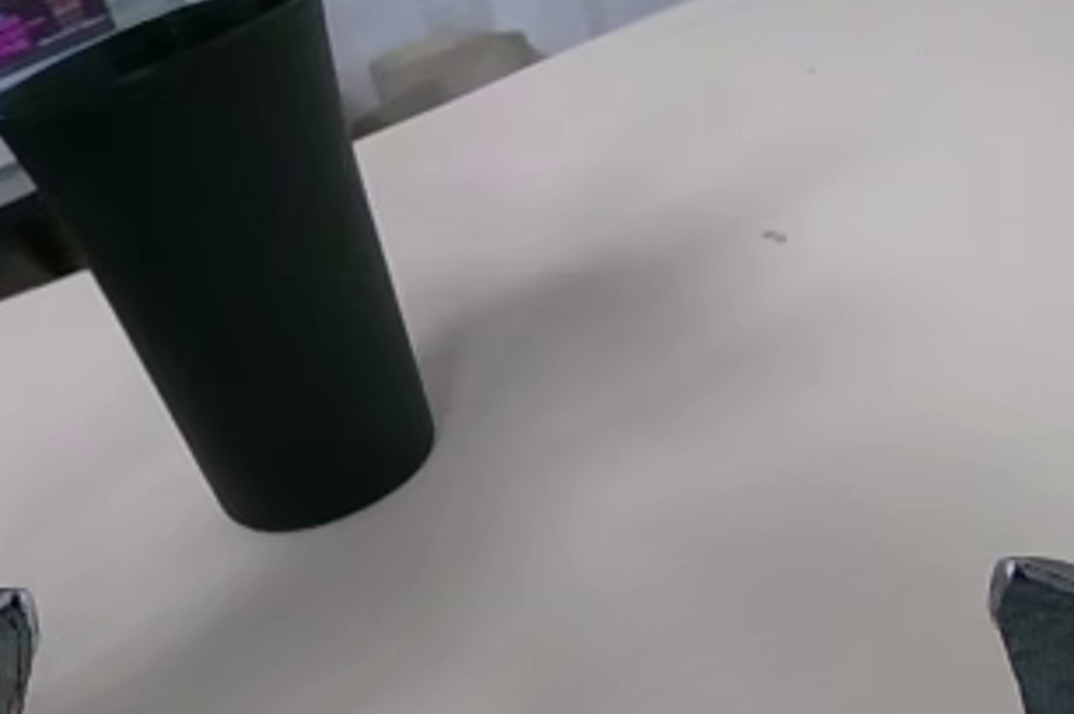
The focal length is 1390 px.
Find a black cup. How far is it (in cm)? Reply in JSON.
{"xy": [222, 239], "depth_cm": 30.1}
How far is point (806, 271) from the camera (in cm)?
36.2
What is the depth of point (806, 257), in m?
0.369
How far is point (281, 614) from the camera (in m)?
0.312
